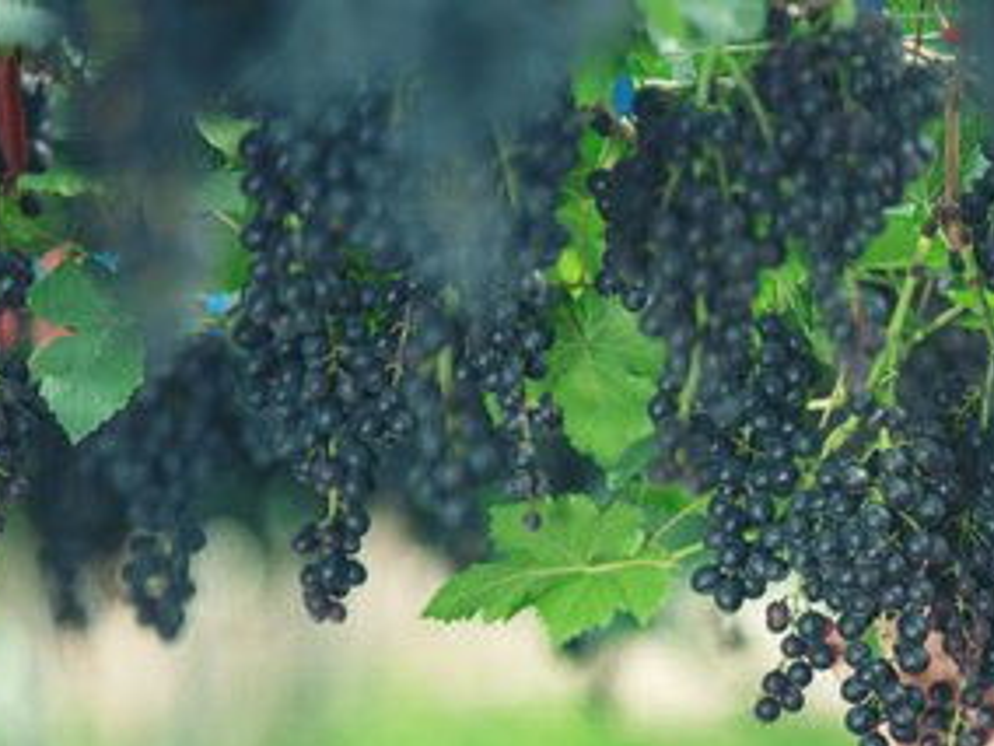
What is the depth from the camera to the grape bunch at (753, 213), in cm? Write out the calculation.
Edge pixels: (713, 79), (713, 426)
Real size across the view ≈ 14.9 cm
Size in the image = 426 - 79 = 347 px
Focal length ≈ 6200 px
Distance from the camera = focal length * real size / size in the image = 6200 * 14.9 / 347 = 266.2 cm
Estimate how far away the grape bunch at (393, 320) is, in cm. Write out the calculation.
Edge pixels: (367, 97), (337, 622)
Real size across the view ≈ 23.6 cm
Size in the image = sqrt((367 - 337)^2 + (622 - 97)^2) = 526 px
Distance from the camera = focal length * real size / size in the image = 6200 * 23.6 / 526 = 278.2 cm
